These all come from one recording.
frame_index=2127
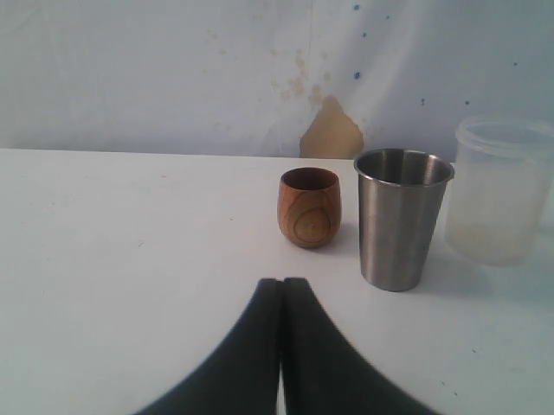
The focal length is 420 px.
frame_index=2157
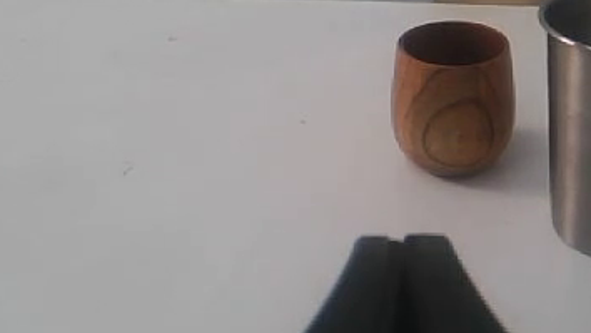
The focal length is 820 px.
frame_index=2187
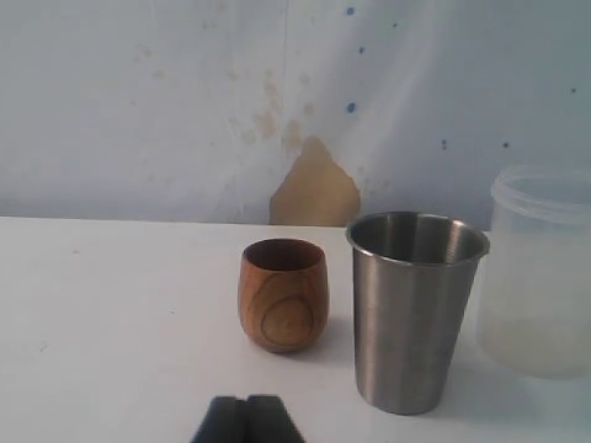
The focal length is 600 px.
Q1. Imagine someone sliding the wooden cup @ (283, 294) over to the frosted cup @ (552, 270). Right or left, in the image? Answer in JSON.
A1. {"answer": "right"}

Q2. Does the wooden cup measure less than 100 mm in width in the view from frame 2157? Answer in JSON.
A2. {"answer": true}

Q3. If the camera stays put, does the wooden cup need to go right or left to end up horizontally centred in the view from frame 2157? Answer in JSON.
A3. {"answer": "left"}

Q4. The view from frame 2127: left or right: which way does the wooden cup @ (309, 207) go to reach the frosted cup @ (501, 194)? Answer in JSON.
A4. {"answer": "right"}

